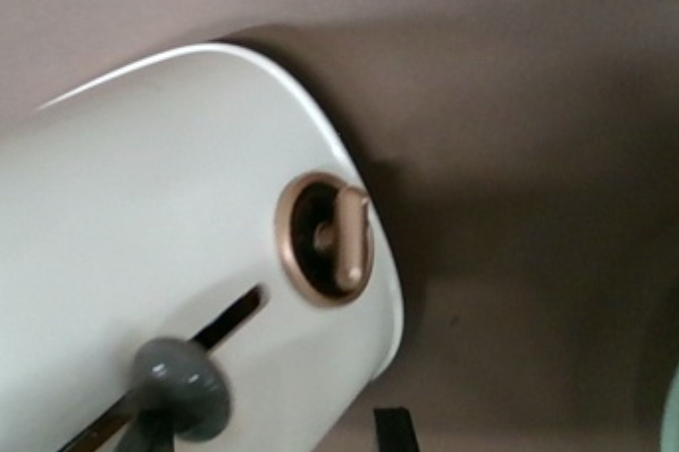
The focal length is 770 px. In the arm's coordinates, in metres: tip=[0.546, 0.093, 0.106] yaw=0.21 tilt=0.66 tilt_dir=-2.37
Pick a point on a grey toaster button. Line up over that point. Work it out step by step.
Grey toaster button: at (181, 383)
Where the gripper would land: (485, 203)
Error right in the picture ≈ -0.019 m
Error up in the picture ≈ 0.009 m, ignoring height (the point only appears below the landing spot because of the viewpoint)
Picture right, in the arm's axes = (cos(yaw), sin(yaw)) = (cos(0.21), sin(0.21)) = (0.978, 0.208)
Picture up, in the arm's axes = (-sin(yaw), cos(yaw)) = (-0.208, 0.978)
Move = error right × picture right + error up × picture up = -0.019 × (0.978, 0.208) + 0.009 × (-0.208, 0.978) = (-0.020, 0.005) m
New position = tip + move = (0.546, 0.093) + (-0.020, 0.005) = (0.526, 0.098) m
Distance to move = √((-0.020)² + 0.005²) = 0.021 m
Lined up already (within 0.02 m)? 0.021 ≥ 0.02, so no
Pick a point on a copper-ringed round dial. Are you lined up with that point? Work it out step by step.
Copper-ringed round dial: at (327, 240)
Where the gripper would land: (485, 203)
Error right in the picture ≈ -0.026 m
Error up in the picture ≈ 0.004 m
Picture right, in the arm's axes = (cos(yaw), sin(yaw)) = (cos(0.21), sin(0.21)) = (0.978, 0.208)
Picture up, in the arm's axes = (-sin(yaw), cos(yaw)) = (-0.208, 0.978)
Move = error right × picture right + error up × picture up = -0.026 × (0.978, 0.208) + 0.004 × (-0.208, 0.978) = (-0.026, -0.001) m
New position = tip + move = (0.546, 0.093) + (-0.026, -0.001) = (0.520, 0.092) m
Distance to move = √((-0.026)² + (-0.001)²) = 0.026 m
Lined up (within 0.02 m)? 0.026 ≥ 0.02, so no
